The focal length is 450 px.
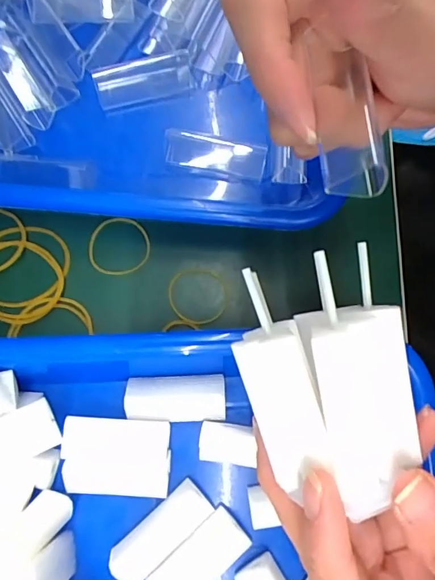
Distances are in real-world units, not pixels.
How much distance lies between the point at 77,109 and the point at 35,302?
11.1cm

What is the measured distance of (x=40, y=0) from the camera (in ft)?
0.795

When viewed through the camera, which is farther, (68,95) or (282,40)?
(68,95)

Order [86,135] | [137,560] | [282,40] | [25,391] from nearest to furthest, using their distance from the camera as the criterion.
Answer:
[282,40] < [137,560] < [25,391] < [86,135]

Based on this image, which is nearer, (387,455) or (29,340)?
(387,455)

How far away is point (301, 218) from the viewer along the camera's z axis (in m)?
0.217

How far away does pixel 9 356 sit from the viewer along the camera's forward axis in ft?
0.648

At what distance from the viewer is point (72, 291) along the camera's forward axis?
238 mm

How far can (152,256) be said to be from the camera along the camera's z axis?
244 mm

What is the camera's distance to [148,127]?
0.253 m

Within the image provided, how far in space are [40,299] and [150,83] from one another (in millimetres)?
135

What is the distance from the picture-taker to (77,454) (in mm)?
198

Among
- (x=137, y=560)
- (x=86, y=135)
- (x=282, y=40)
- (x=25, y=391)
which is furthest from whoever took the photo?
(x=86, y=135)

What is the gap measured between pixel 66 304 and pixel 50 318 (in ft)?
0.034

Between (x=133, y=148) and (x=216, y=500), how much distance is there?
0.603 ft

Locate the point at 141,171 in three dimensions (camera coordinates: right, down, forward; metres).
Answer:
(-0.041, -0.063, 0.243)

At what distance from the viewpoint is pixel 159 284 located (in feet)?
0.789

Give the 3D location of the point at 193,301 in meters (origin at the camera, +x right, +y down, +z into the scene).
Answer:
(-0.012, 0.006, 0.235)

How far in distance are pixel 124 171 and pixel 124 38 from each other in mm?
76

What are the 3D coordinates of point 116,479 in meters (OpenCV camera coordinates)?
(-0.045, 0.084, 0.202)

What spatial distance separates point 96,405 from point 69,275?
0.232 feet

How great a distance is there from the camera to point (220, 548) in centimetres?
19.8

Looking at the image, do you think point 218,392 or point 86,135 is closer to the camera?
point 218,392
